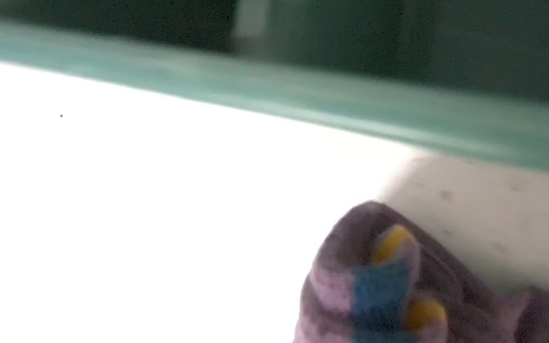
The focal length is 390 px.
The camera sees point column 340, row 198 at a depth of 12.5 centimeters.
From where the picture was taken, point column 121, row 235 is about 16.9 centimeters away.
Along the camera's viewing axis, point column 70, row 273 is 18.3 centimeters out.
